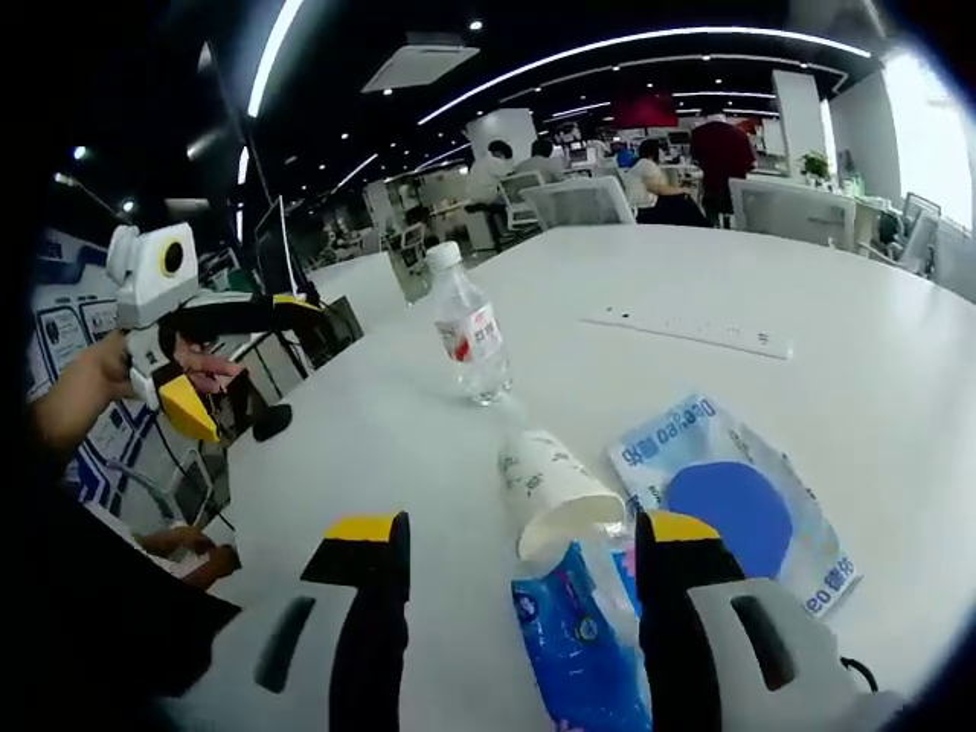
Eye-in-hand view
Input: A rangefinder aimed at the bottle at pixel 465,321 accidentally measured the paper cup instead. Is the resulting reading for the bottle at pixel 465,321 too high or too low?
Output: too low
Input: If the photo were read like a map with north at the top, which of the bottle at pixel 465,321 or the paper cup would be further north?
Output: the bottle
